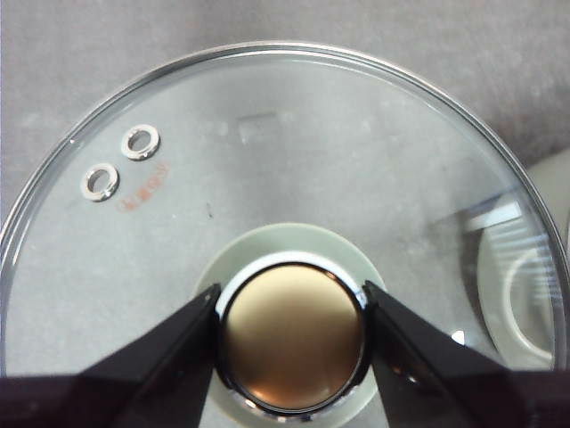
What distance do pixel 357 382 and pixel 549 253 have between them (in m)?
0.113

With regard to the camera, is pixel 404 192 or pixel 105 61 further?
pixel 105 61

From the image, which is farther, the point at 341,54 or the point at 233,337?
the point at 341,54

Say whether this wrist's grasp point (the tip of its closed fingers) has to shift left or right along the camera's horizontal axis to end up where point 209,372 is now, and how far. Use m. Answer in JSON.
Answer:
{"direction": "left", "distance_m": 0.023}

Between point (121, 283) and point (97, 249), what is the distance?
0.124ft

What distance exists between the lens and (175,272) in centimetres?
37.9

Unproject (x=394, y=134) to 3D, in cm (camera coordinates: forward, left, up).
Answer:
(38.2, -9.7, 7.6)

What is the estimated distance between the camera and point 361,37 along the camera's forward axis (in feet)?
1.471

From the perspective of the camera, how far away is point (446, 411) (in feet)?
0.246

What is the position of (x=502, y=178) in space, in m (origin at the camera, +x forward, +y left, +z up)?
(0.178, -0.092, 0.016)

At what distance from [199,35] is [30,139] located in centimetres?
20.9

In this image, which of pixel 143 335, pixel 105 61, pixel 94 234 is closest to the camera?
pixel 143 335

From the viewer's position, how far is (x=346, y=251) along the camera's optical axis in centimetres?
12.9

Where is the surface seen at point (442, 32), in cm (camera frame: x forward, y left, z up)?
(44.9, -16.6, 20.1)

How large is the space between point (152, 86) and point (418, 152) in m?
0.276

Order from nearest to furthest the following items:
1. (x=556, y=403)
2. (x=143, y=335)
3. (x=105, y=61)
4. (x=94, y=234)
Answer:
(x=556, y=403) < (x=143, y=335) < (x=94, y=234) < (x=105, y=61)

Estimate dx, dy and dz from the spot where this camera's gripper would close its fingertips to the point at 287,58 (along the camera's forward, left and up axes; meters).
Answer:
(0.044, 0.002, 0.095)

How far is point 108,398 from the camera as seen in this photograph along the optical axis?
0.064m

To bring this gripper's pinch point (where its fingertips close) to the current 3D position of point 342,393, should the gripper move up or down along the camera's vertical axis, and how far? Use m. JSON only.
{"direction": "down", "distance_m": 0.019}

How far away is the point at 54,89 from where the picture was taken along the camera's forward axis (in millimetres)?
432

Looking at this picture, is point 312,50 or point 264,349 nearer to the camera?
point 264,349

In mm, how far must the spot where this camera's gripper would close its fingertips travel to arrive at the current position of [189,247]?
267

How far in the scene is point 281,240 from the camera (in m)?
0.127

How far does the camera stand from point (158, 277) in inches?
14.85

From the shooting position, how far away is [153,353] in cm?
8.7

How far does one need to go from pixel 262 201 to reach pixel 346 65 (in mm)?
226

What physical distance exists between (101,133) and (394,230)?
0.283m
